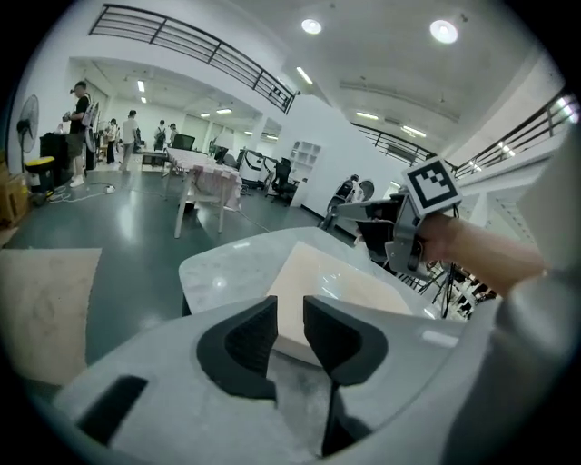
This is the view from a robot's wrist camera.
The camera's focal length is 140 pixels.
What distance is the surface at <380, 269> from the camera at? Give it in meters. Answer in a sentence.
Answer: The range from the camera to the surface at <380, 269> is 0.55 meters.
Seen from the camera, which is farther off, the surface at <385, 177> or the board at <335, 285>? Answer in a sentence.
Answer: As for the surface at <385, 177> and the board at <335, 285>, the farther away is the surface at <385, 177>.
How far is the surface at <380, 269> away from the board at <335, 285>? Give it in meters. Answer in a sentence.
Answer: In the real scene, the surface at <380, 269> and the board at <335, 285> are separated by 0.46 meters, point to point.
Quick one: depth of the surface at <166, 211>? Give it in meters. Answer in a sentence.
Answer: From the viewpoint of this photo, the surface at <166, 211> is 1.40 meters away.
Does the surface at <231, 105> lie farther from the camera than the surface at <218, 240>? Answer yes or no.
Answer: Yes.
